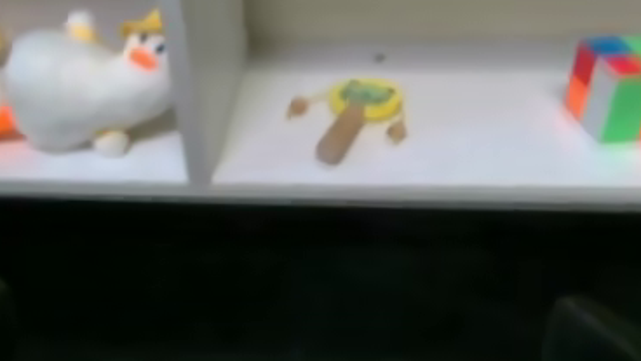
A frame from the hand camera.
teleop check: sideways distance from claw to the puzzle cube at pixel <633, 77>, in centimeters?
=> right by 19.7
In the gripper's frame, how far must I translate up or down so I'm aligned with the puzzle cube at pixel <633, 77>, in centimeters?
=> down by 6.2
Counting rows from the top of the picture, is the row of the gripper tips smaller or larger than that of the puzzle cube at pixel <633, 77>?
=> larger
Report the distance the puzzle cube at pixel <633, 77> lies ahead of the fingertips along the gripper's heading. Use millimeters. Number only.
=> 234
